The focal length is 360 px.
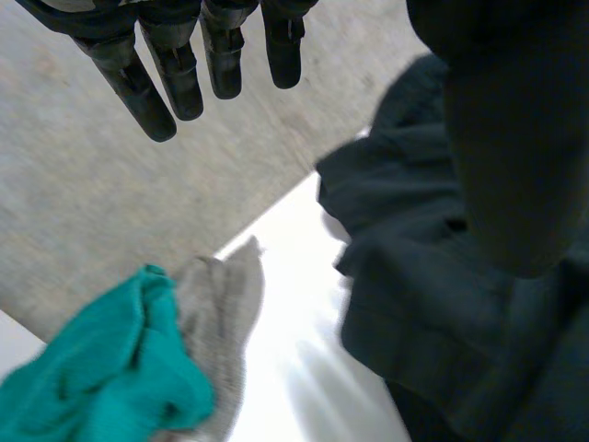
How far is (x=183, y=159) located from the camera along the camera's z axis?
650mm

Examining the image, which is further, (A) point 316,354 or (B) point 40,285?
(B) point 40,285

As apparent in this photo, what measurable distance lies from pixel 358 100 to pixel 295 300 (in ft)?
1.627

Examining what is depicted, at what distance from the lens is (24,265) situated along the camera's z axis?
0.603m

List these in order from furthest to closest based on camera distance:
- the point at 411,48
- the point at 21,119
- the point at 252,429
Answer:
the point at 411,48, the point at 21,119, the point at 252,429

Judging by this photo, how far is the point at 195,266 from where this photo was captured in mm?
473

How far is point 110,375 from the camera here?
0.336 metres

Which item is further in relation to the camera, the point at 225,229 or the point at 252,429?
the point at 225,229

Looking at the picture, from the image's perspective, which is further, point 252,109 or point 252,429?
point 252,109

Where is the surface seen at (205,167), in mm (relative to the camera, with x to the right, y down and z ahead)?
(-166, -105, 669)

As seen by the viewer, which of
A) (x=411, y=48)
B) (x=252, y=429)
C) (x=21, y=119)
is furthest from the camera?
(x=411, y=48)

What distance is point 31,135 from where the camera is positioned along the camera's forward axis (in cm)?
55.9

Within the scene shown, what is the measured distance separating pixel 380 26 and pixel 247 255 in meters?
0.538

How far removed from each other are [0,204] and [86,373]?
39.2 cm

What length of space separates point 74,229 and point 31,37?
0.299 m

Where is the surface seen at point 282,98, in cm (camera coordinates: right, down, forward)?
(-2.4, -24.0, 69.2)

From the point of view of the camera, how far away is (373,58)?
73.6 centimetres

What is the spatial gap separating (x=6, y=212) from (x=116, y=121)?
0.226 meters

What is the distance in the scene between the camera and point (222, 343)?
0.377 meters

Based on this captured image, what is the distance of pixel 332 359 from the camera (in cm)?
31.6

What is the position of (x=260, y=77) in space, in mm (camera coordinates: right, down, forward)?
(-64, -270, 666)

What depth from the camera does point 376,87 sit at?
2.471 ft

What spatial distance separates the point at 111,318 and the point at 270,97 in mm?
467
